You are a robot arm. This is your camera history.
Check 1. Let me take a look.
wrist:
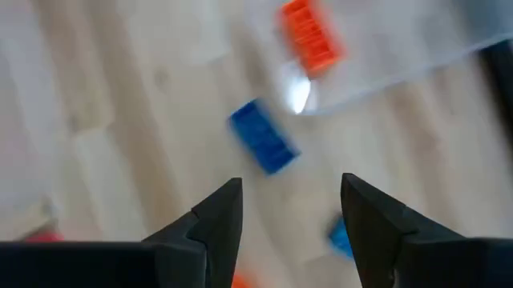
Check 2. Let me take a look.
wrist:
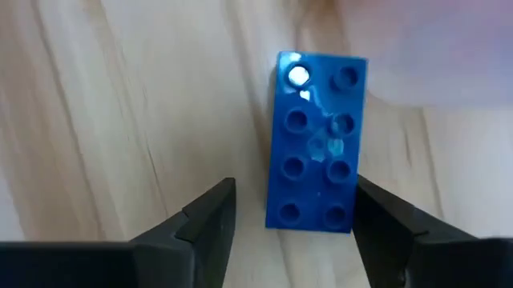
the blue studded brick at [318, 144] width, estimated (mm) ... 31
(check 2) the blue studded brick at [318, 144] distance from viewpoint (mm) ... 91
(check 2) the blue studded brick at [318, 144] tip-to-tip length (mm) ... 62
